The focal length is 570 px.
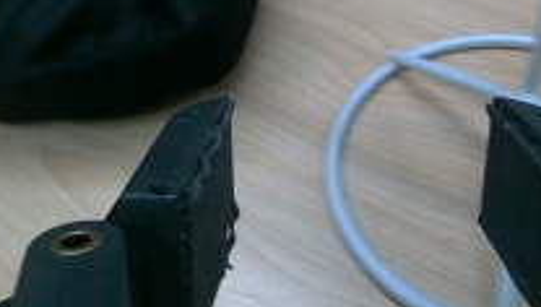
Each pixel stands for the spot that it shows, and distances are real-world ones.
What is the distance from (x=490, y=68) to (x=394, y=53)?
0.041 meters

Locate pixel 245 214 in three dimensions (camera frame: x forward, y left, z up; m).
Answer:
(0.206, 0.008, -0.021)

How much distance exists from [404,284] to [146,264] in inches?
4.73

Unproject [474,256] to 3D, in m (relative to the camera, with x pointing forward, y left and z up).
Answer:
(0.181, -0.066, -0.033)

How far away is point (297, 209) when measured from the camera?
0.204 meters

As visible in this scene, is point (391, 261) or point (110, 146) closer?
point (391, 261)

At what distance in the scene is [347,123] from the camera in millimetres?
221

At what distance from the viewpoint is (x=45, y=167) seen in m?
0.238

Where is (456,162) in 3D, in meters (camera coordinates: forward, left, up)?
(0.205, -0.069, -0.003)

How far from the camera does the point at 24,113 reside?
0.785 ft

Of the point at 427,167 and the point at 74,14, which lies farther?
the point at 74,14

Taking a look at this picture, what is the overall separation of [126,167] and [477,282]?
0.137m

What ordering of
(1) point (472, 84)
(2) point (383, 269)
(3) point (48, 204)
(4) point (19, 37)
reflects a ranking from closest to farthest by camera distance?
1. (2) point (383, 269)
2. (1) point (472, 84)
3. (3) point (48, 204)
4. (4) point (19, 37)

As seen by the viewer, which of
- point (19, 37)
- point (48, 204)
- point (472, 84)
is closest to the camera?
point (472, 84)

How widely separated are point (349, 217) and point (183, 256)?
0.424 ft

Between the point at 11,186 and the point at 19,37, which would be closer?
the point at 11,186

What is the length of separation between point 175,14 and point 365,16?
8.9 cm

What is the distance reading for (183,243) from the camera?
0.074 meters

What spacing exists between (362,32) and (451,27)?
41mm

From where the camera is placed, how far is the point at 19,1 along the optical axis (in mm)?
268

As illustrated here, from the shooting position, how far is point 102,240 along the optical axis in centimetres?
7.0

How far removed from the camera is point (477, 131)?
0.694 feet

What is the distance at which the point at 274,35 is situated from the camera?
26.7 cm
